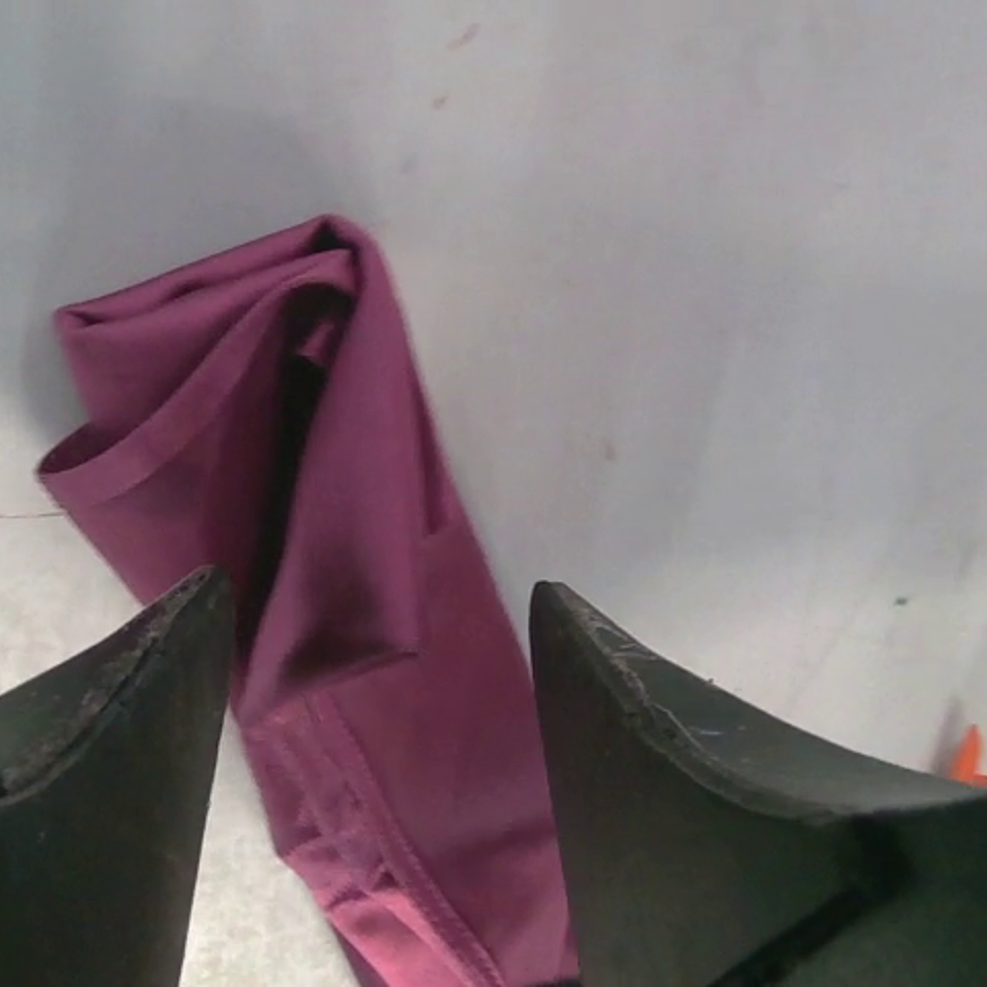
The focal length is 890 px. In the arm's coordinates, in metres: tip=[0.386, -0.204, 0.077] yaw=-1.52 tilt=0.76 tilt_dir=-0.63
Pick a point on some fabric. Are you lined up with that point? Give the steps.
Fabric: pixel (249, 463)
Spot straight below the gripper: (295, 545)
Gap right in the image ≈ -0.008 m
Gap up in the image ≈ 0.017 m
Image right, in the arm's axes = (cos(yaw), sin(yaw)) = (cos(-1.52), sin(-1.52)) = (0.051, -0.999)
Image up, in the arm's axes = (-sin(yaw), cos(yaw)) = (0.999, 0.051)
Move = gap right × image right + gap up × image up = -0.008 × (0.051, -0.999) + 0.017 × (0.999, 0.051) = (0.017, 0.009) m
Goal = tip + move = (0.386, -0.204) + (0.017, 0.009) = (0.403, -0.195) m
Length of the move = √(0.017² + 0.009²) = 0.019 m
Lined up (within 0.02 m)? 0.019 < 0.02, so yes
